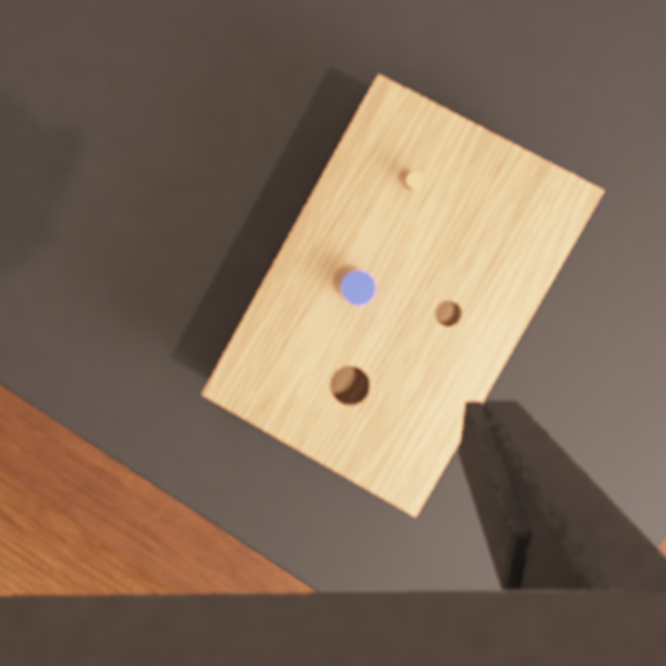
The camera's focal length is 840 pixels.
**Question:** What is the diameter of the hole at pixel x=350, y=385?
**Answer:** 2.0 cm

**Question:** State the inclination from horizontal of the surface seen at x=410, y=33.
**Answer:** 0°

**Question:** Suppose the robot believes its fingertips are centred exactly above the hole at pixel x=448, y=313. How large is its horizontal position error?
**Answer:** 7.2 cm

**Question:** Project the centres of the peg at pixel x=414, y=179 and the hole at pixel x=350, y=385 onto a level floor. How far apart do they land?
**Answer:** 10.2 cm

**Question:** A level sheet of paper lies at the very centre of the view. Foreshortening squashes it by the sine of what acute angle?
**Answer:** 88°

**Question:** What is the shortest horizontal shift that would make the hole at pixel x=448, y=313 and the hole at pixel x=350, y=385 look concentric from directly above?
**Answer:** 5.9 cm

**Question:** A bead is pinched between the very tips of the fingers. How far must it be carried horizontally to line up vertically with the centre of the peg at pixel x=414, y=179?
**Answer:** 10.4 cm

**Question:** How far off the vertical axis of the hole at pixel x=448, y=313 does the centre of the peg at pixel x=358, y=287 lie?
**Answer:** 4.5 cm

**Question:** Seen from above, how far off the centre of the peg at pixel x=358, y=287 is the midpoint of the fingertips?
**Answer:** 4.7 cm

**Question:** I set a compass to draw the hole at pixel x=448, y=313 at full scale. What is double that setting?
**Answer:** 1.3 cm

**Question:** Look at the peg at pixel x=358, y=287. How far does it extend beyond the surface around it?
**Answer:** 1.3 cm

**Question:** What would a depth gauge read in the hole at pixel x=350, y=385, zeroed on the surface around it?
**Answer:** 2.3 cm

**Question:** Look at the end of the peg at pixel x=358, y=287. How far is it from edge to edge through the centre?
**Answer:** 1.6 cm

